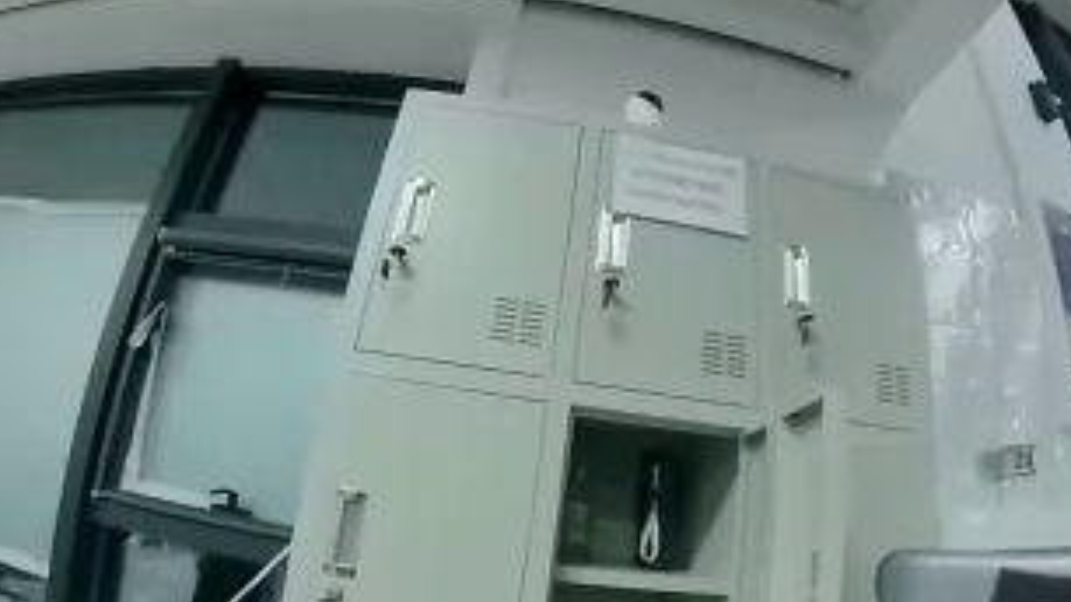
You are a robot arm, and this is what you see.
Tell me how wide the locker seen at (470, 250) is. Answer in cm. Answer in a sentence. That'd be about 25.9 centimetres.
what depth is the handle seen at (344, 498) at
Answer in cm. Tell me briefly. 62.2 centimetres from the camera.
